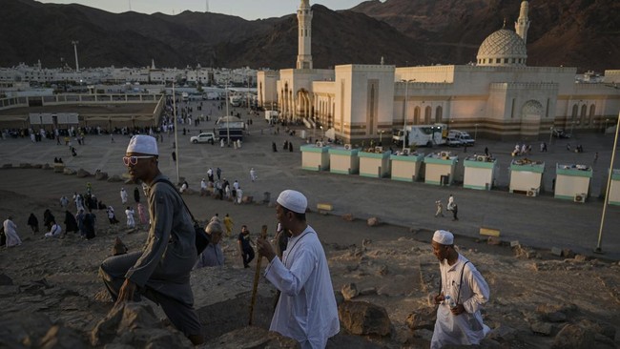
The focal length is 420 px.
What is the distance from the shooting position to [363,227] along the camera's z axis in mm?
15352

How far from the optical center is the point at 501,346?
4480mm

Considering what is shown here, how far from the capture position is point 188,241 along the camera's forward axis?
322cm

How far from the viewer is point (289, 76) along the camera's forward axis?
1852 inches

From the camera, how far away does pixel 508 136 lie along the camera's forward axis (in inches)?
1390

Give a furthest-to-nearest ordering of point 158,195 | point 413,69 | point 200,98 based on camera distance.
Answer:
point 200,98 > point 413,69 > point 158,195

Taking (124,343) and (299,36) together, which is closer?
(124,343)

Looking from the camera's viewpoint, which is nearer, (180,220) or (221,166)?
(180,220)

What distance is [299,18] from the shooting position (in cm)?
4691

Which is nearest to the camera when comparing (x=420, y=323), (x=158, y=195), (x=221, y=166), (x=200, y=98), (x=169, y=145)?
(x=158, y=195)

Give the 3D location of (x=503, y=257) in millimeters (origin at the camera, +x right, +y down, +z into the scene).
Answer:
(5495, 2374, 11883)

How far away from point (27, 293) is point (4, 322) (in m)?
2.48

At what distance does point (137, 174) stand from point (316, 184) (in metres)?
18.0

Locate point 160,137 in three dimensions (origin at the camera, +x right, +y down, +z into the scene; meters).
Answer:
(-12.40, -3.05, 34.69)

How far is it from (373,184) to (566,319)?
14430 mm

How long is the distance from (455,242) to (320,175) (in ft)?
34.1

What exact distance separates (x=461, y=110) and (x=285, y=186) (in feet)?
73.4

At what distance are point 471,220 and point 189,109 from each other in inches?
1897

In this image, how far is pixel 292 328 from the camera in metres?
3.13

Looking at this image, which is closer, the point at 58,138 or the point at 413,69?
the point at 58,138

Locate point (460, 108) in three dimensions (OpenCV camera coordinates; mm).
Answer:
(13116, -5788, 36469)

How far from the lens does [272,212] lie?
55.1 feet

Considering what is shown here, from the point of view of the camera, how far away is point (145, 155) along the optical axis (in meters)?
3.23
